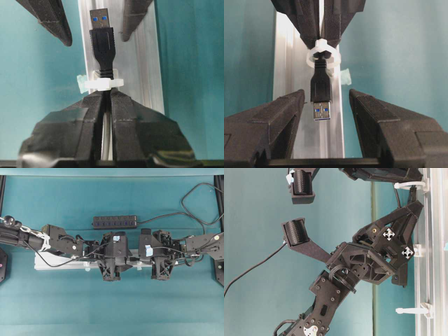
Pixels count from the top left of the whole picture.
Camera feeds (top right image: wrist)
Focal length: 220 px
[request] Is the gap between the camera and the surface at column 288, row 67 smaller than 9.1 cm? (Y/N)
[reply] N
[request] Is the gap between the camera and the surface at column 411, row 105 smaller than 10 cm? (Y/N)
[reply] N
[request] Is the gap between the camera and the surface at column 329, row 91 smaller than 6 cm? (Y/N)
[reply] N
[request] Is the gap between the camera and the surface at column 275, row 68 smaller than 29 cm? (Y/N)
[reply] Y
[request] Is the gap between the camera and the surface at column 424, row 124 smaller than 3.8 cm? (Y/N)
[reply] N
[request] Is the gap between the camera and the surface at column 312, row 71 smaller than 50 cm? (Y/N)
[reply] Y
